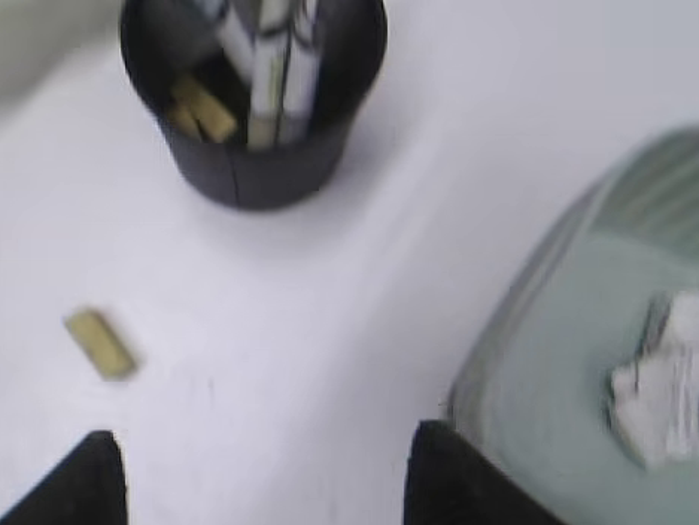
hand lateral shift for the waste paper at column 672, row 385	right: 165 mm
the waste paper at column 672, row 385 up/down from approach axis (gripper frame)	down: 69 mm
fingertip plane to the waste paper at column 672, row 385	156 mm
